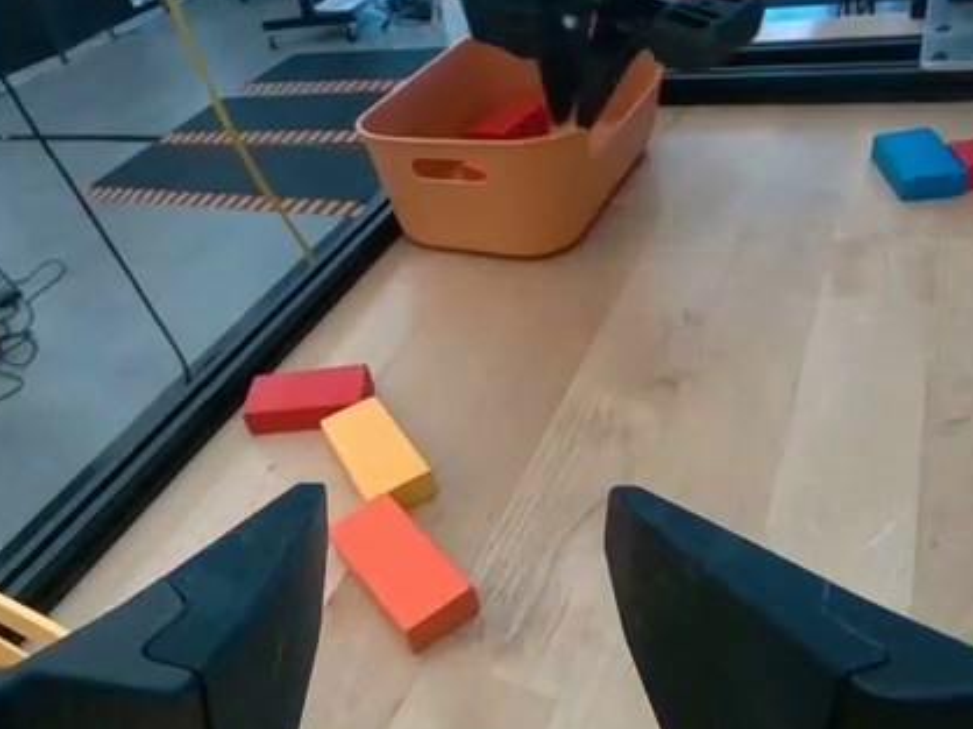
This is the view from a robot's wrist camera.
1. Judging by the photo, is the small light-blue block seen at 922,171 more to the left or more to the right than the orange block seen at 422,590?
right
2. Depth relative to the camera, the small light-blue block seen at 922,171 vs the orange block seen at 422,590: closer or farther?
farther
3. In this photo, would you say the orange block seen at 422,590 is down or up from the small light-blue block seen at 922,171?
down
